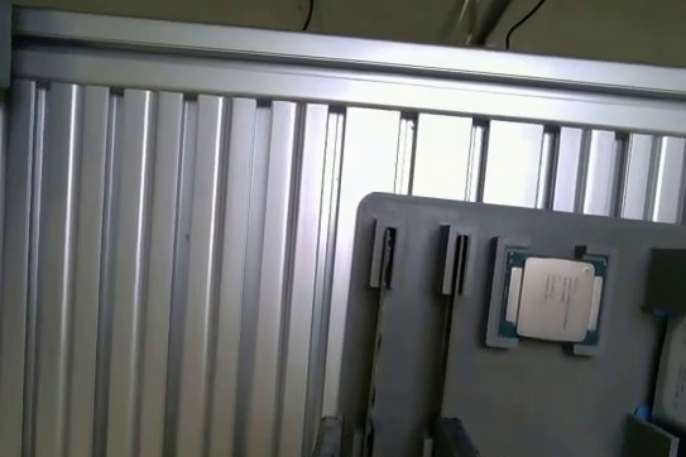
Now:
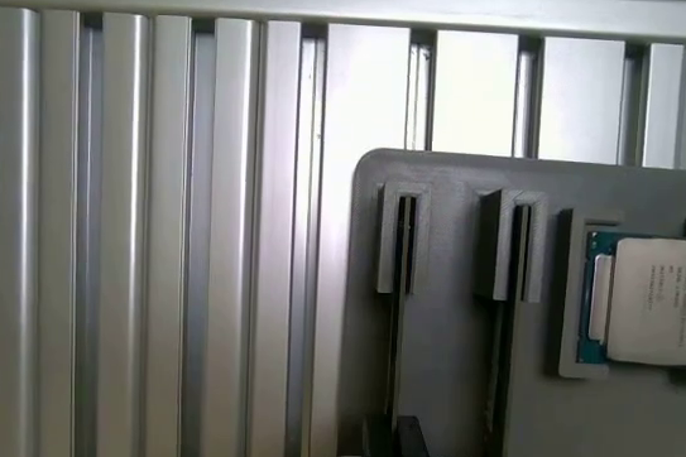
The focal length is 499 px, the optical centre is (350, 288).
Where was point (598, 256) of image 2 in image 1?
[513, 268]
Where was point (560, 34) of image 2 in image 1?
[500, 119]
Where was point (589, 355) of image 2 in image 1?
[506, 332]
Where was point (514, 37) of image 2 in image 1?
[470, 119]
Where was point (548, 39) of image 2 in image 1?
[492, 122]
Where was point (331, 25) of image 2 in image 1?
[348, 108]
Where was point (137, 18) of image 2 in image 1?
[220, 99]
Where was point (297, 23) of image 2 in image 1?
[326, 105]
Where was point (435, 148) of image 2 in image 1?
[413, 192]
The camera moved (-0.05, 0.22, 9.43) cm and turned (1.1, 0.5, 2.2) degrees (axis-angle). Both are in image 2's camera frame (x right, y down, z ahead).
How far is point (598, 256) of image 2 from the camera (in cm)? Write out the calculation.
Match in image 1: (513, 268)
Lens distortion: small
Without the rotation = (513, 268) rotated by (-1.1, -0.5, -2.2) degrees = (507, 271)
Parallax in x = 507 − 598 = -91 px
Pixels from centre = 507 − 350 = 157 px
Depth = (focal length × move right − pixels from centre × move ahead) ÷ parallax = (499 × (-0.05) − 157 × 9.43) ÷ (-91) = (-24.95 − 1480.51) ÷ (-91) = -1505.46 ÷ (-91) = 16.5 cm
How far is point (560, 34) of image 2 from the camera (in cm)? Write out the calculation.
Match in image 1: (500, 119)
Lens distortion: small
Without the rotation = (500, 119) rotated by (-1.1, -0.5, -2.2) degrees = (488, 125)
Parallax in y = 125 − 34 = 91 px
Pixels from centre = 125 − 288 = -163 px
Depth = (focal length × move down − pixels from centre × move ahead) ÷ parallax = (499 × 0.22 − (-163) × 9.43) ÷ 91 = (109.78 − (-1537.09)) ÷ 91 = 1646.87 ÷ 91 = 18.1 cm
